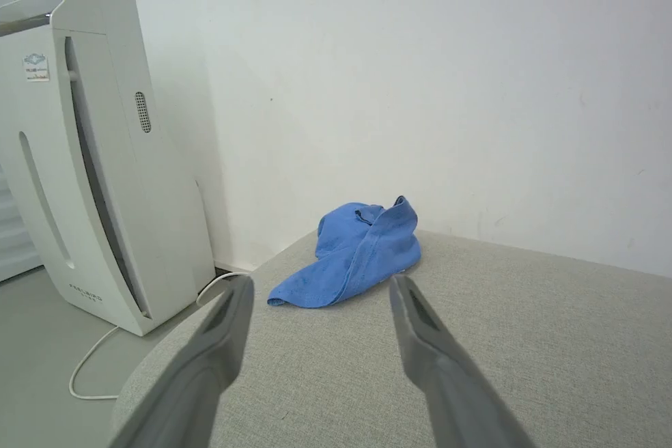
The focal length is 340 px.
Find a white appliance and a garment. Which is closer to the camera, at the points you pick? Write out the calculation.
White appliance: pixel (97, 171), depth ≈ 71.5 cm
Garment: pixel (367, 250), depth ≈ 41.4 cm
Comparison: 41.4 < 71.5
Closer to the camera: garment
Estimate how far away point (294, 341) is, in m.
0.34
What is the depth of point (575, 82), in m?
0.56
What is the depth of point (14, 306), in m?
1.08
